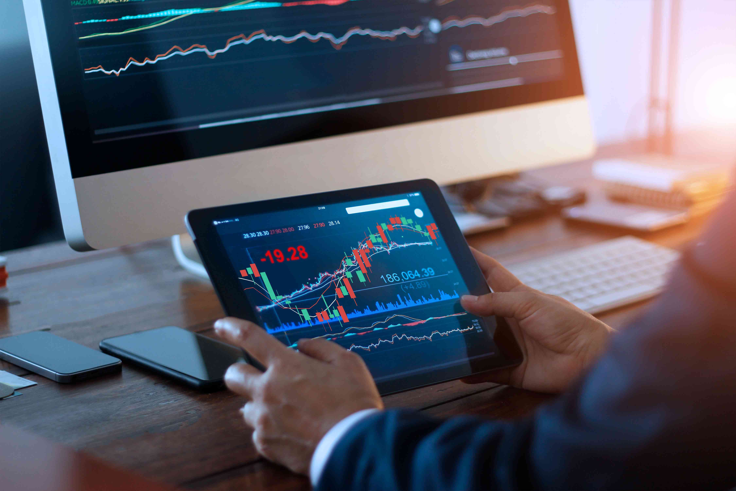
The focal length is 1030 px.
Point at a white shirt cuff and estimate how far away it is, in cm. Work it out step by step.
Pixel: (333, 442)
Edge pixels: (309, 478), (363, 409)
Span in the image = sqrt((363 - 309)^2 + (478 - 409)^2) = 88 px
Actual span: about 5.4 cm
Distance from the camera = focal length * actual span / span in the image = 1030 * 5.4 / 88 = 63.2 cm
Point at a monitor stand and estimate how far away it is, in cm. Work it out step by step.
Pixel: (188, 255)
Edge pixels: (175, 235), (207, 279)
Span in the image = sqrt((207 - 175)^2 + (279 - 235)^2) = 54 px
Actual span: about 5.4 cm
Distance from the camera = focal length * actual span / span in the image = 1030 * 5.4 / 54 = 103.0 cm
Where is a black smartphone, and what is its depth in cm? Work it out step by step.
Pixel: (177, 355)
Edge pixels: (102, 341), (245, 360)
Span in the image = sqrt((245 - 102)^2 + (360 - 341)^2) = 144 px
Actual span: about 11.3 cm
Distance from the camera = focal length * actual span / span in the image = 1030 * 11.3 / 144 = 80.8 cm
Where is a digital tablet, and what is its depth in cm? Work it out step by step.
Pixel: (357, 280)
Edge pixels: (186, 221), (519, 350)
Span in the image = sqrt((519 - 186)^2 + (350 - 221)^2) = 357 px
Actual span: about 26.1 cm
Distance from the camera = focal length * actual span / span in the image = 1030 * 26.1 / 357 = 75.3 cm
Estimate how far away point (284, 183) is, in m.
0.921
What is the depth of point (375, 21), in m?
0.968
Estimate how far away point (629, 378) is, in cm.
57.5
